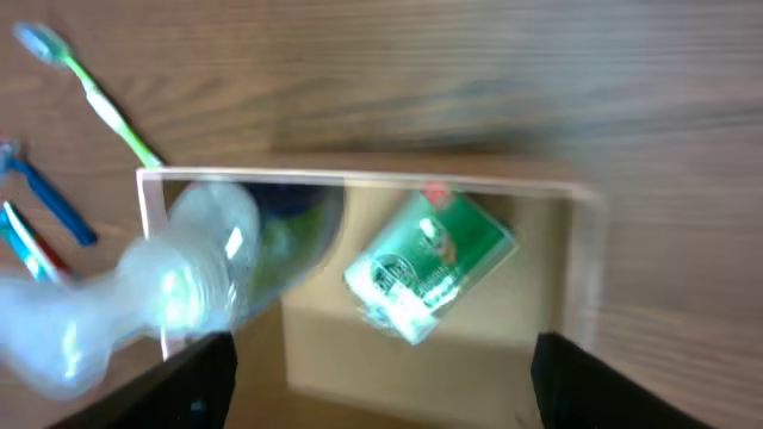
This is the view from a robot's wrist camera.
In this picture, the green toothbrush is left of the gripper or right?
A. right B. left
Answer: B.
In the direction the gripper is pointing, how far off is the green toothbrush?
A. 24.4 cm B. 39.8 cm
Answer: A.
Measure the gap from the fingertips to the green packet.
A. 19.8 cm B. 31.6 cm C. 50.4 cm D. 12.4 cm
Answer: D.
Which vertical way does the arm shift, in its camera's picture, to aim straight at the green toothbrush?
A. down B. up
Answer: B.
